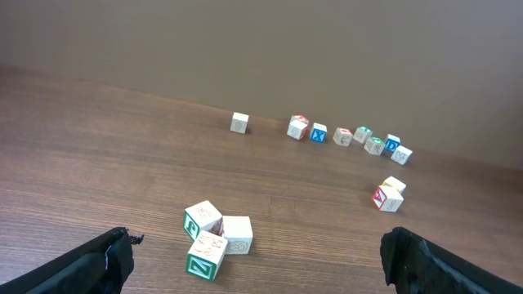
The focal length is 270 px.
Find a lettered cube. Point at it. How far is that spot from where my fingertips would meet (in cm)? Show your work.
Where the fingertips would meet: at (259, 241), depth ~ 9.5 cm
Lettered cube: at (387, 199), depth ~ 41.1 cm
Ahead = object depth - fingertip depth = 41.1 - 9.5 = 31.6 cm
Right of the fingertips ~ 19.7 cm
Down from the fingertips ~ 4.7 cm
Straight-line distance = sqrt(ahead**2 + right**2 + down**2) = sqrt(31.6**2 + 19.7**2 + 4.7**2) = 37.5 cm
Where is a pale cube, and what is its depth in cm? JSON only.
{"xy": [240, 118], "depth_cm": 51.8}
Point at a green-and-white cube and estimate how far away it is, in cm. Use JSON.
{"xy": [364, 133], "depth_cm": 62.3}
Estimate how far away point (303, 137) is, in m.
0.58
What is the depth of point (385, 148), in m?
0.64
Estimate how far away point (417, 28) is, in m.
0.54
